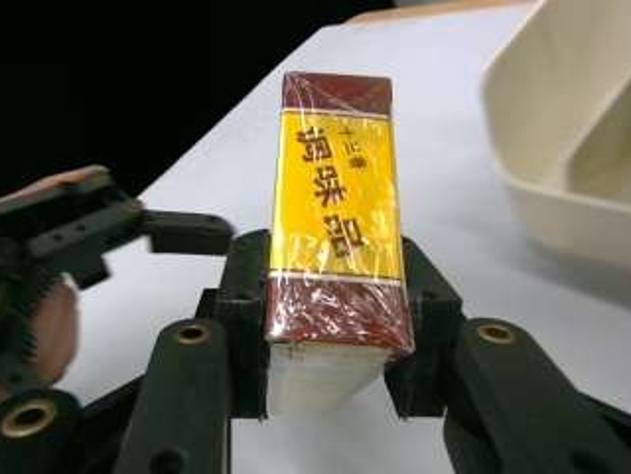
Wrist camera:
Input: camera to pixel 97,386 distance pls
In centimeters, please.
Output: That's 29.0 centimeters.
Input: I want to know how far pixel 257,139 is from pixel 484,216. In centimeters, please.
Output: Somewhere around 25.3 centimeters.
Input: I'm trying to tell which is farther from the camera, pixel 213,265 or pixel 0,257.
Output: That would be pixel 213,265.
Input: What is the true 3D distance from pixel 0,257 to pixel 213,265? In centimeters, please.
Output: 17.4 centimeters
Input: how far is pixel 332,38 from pixel 97,386 in real life
In centimeters, please.
Output: Best guess: 45.3 centimeters.
Input: How far does the camera sit from pixel 332,38? In centimeters, please.
Output: 52.4 centimeters or so.
Input: Pixel 257,139 or pixel 484,216: which one is farther away from the camera?
Output: Pixel 257,139, it's more distant.
